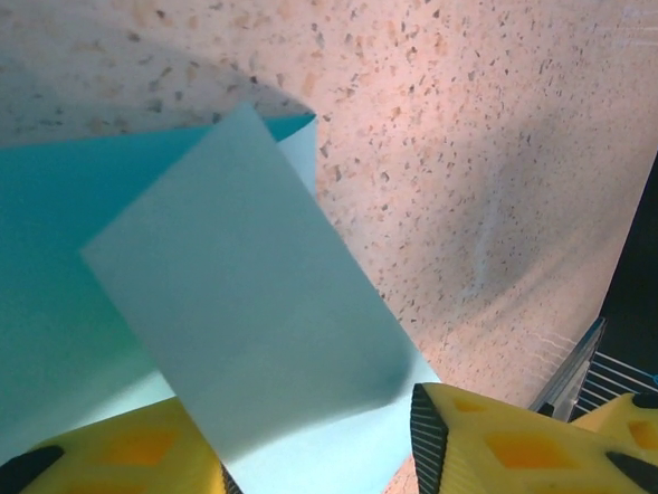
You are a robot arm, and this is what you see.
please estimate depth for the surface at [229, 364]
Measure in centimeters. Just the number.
7
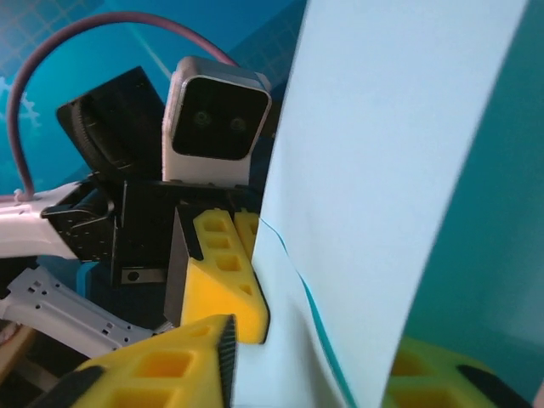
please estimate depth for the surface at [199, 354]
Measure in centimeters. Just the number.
7
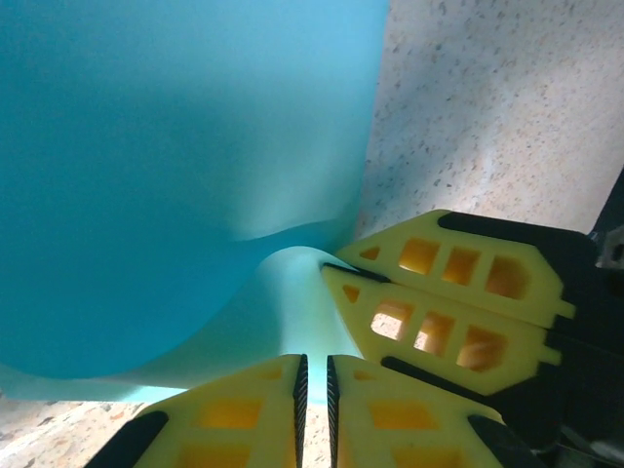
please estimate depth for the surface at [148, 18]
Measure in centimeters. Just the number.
6
